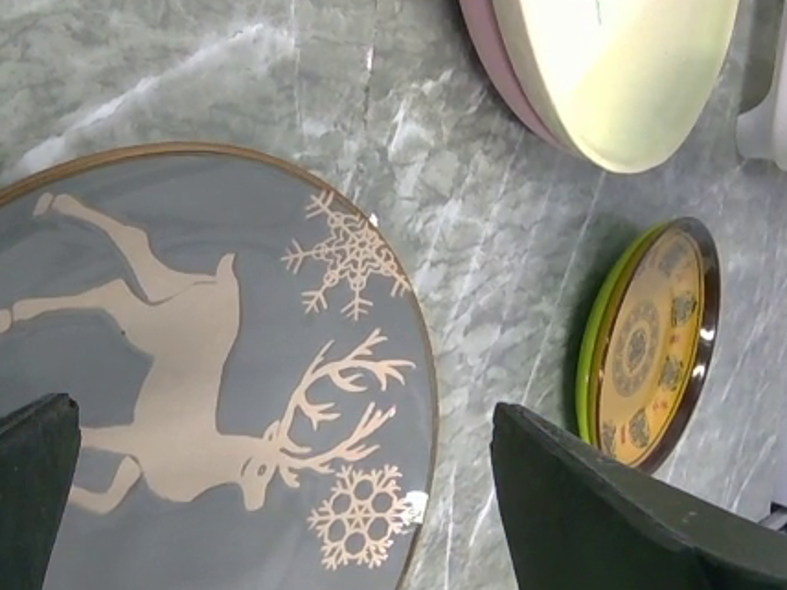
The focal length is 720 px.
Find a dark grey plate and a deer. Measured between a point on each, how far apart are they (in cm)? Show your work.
Dark grey plate: at (197, 289), depth: about 20.5 cm
Deer: at (181, 320), depth: about 20.4 cm
Difference across the image: about 1.0 cm
Depth difference = 20.5 - 20.4 = 0.1 cm
Total distance = sqrt(difference across the image^2 + depth difference^2) = sqrt(1.0^2 + 0.1^2) = 1.0 cm
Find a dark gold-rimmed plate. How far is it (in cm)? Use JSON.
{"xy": [655, 329], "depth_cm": 41.7}
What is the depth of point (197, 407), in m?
0.216
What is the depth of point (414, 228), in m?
0.279
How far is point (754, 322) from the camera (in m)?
0.562
